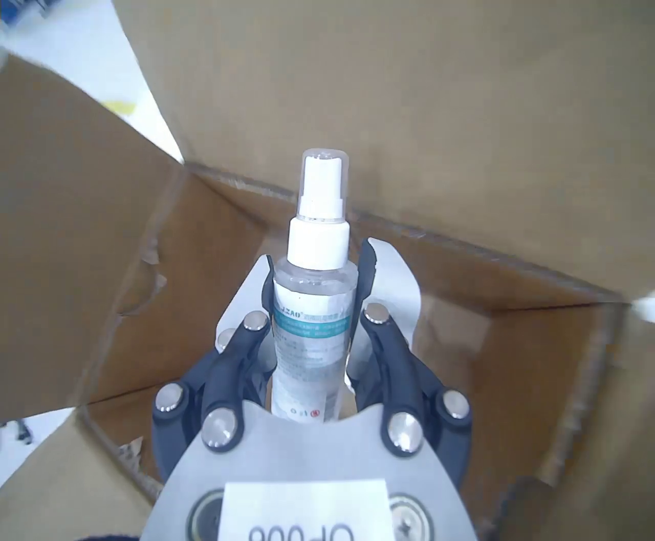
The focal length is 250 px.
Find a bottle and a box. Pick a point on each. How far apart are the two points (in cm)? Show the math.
Bottle: pixel (314, 282), depth ≈ 10.2 cm
Box: pixel (503, 166), depth ≈ 9.1 cm
Offset in the image plane ≈ 8.7 cm
Depth offset = 10.2 - 9.1 = 1.1 cm
Total distance = √(offset in the image plane² + depth offset²) = √(8.7² + 1.1²) = 8.8 cm
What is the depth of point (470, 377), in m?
0.237
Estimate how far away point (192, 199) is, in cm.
22.2
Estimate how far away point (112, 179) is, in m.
0.164
